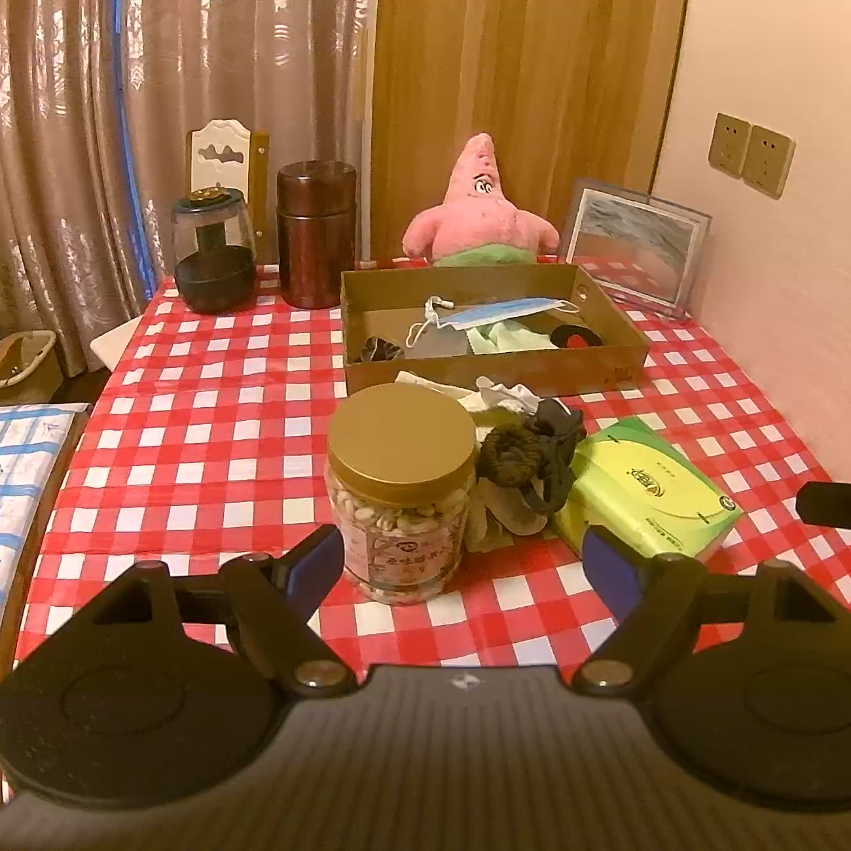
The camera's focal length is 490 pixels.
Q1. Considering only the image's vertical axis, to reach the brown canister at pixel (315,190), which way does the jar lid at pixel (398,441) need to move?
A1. up

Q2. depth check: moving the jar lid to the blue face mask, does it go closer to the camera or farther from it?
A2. farther

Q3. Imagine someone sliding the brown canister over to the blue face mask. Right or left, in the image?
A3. right

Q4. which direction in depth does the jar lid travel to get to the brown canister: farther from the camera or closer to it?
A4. farther

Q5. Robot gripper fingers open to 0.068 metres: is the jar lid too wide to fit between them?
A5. yes

